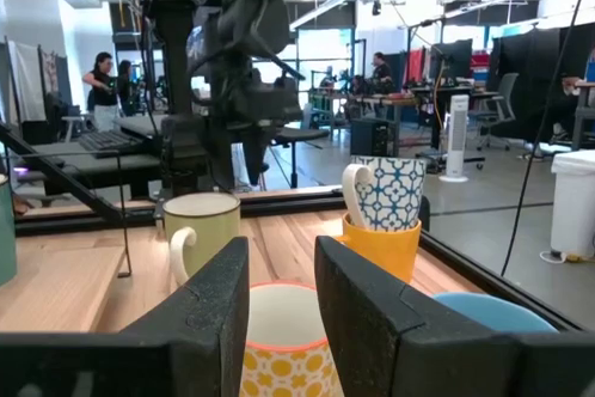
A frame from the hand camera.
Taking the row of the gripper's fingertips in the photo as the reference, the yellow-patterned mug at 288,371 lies below it.
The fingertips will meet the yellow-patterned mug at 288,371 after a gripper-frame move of 13mm to the right, 134mm down and 84mm forward.
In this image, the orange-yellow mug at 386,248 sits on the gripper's right.
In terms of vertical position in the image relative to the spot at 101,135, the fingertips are further down.
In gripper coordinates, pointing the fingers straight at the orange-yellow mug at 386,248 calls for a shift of 146mm to the right and 169mm down.
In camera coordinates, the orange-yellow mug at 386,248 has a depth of 444mm.
